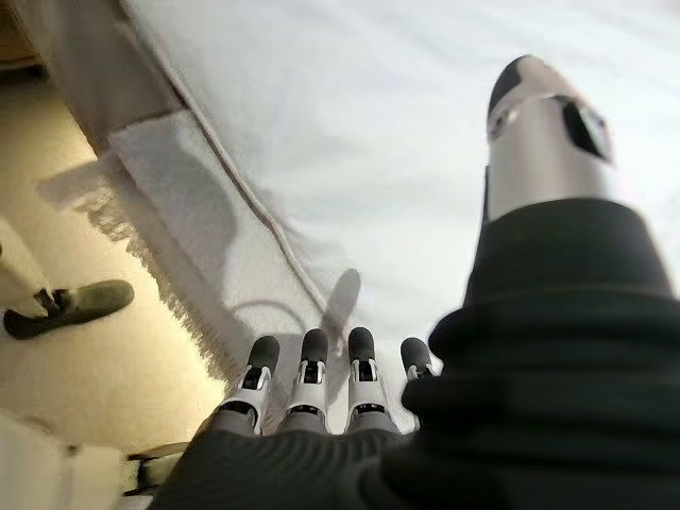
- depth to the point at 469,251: 29.6 centimetres
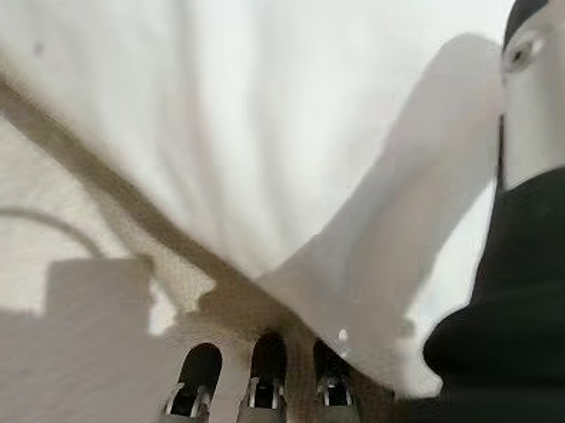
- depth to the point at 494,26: 13.0 centimetres
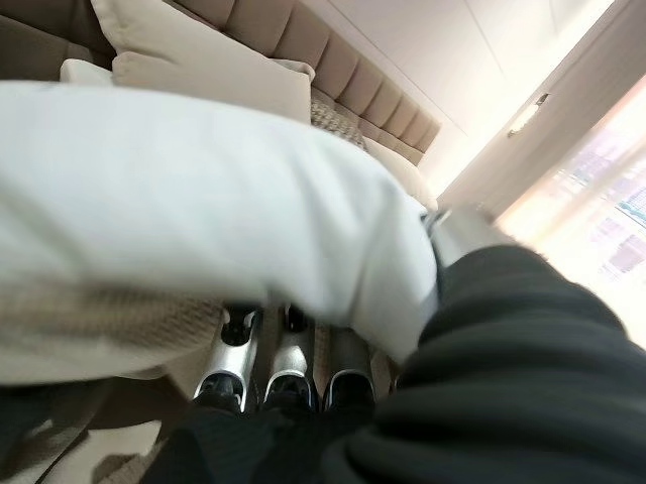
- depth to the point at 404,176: 150.8 centimetres
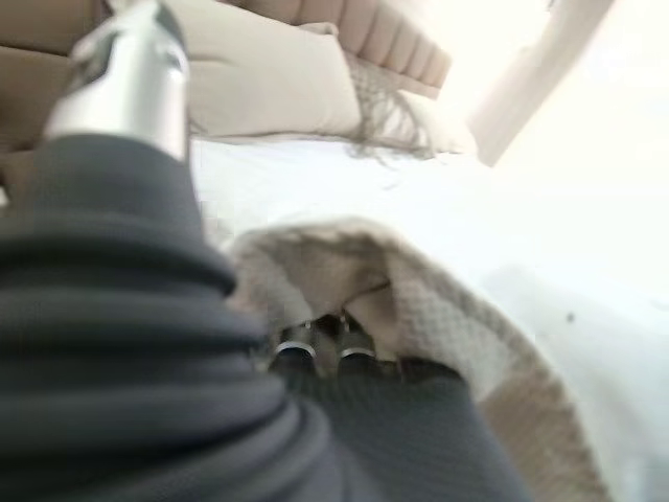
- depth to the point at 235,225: 49.3 centimetres
